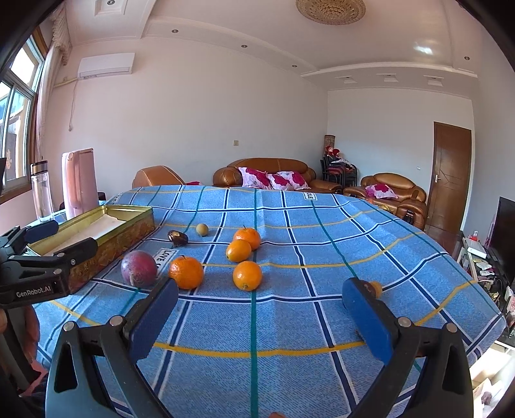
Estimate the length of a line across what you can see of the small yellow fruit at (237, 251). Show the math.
True span ≈ 4.1 cm
Edges: (229, 260), (247, 242)
Span in the image = sqrt((247 - 229)^2 + (260 - 242)^2) = 25 px
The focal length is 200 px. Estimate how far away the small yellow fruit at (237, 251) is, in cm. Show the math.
Depth = focal length * true span / span in the image = 200 * 4.1 / 25 = 32.8 cm
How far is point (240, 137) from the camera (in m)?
3.01
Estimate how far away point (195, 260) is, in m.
0.25
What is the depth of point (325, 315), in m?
0.20
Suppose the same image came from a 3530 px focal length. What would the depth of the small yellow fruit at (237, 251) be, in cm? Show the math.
Depth = focal length * true span / span in the image = 3530 * 4.1 / 25 = 578.9 cm
